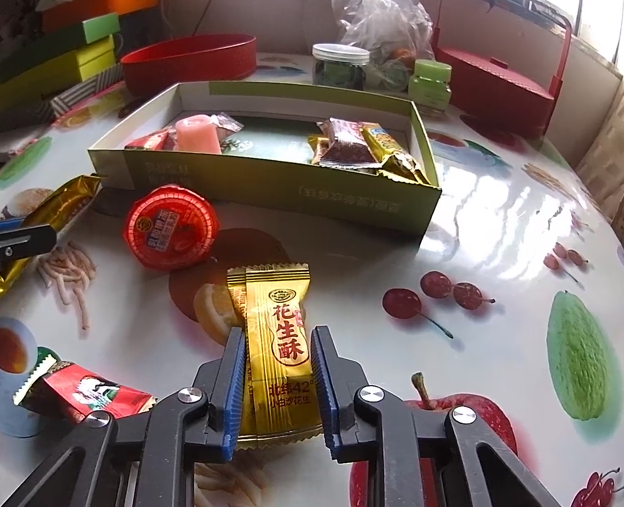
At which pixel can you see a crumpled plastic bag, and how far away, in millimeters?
(382, 7), 324 millimeters

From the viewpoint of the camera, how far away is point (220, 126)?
236 millimetres

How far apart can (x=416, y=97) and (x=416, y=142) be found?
0.161 meters

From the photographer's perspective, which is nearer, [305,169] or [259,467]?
[259,467]

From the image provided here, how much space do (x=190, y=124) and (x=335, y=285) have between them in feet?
0.461

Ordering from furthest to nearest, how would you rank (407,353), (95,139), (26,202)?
1. (95,139)
2. (26,202)
3. (407,353)

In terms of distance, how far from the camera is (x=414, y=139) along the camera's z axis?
23.7cm

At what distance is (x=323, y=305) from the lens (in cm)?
15.0

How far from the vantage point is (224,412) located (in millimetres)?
71

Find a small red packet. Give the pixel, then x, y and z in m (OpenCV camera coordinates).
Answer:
(87, 392), at (-0.088, 0.057, 0.089)

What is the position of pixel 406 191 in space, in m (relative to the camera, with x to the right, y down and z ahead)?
(0.053, -0.034, 0.164)

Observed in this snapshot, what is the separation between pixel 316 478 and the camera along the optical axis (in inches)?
3.79

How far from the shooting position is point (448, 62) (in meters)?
0.356

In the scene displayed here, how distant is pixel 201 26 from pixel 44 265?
0.674 meters

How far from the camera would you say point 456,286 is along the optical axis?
0.534ft

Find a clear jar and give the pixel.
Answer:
(339,66)

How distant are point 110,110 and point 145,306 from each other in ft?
1.107

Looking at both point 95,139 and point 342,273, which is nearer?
point 342,273

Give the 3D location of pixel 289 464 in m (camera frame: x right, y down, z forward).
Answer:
(-0.006, 0.083, 0.099)

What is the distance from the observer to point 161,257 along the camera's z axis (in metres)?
0.147

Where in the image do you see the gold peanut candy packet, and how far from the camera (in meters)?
[279,341], 0.112 meters
